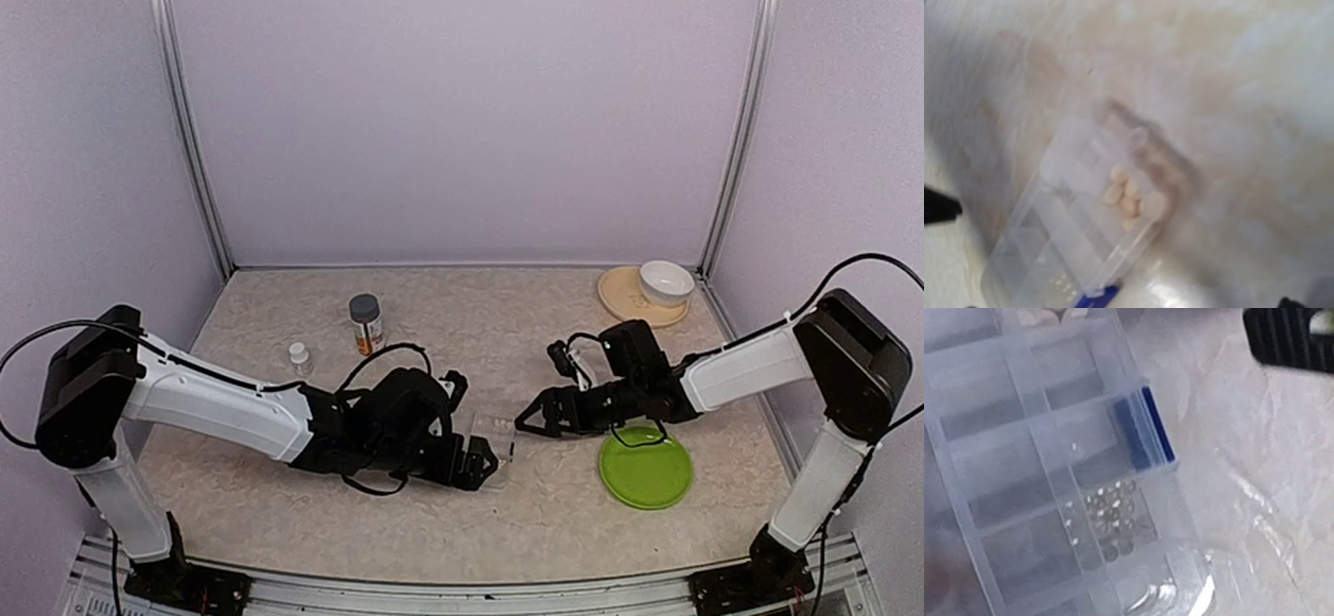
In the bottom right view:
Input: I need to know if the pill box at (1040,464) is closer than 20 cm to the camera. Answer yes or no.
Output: yes
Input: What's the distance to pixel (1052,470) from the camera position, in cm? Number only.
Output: 15.4
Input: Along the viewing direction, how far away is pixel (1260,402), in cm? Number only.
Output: 20.2
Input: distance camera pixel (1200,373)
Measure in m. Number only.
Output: 0.189
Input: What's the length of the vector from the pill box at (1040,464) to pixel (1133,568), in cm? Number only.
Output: 4.7
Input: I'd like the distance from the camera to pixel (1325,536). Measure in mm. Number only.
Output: 208
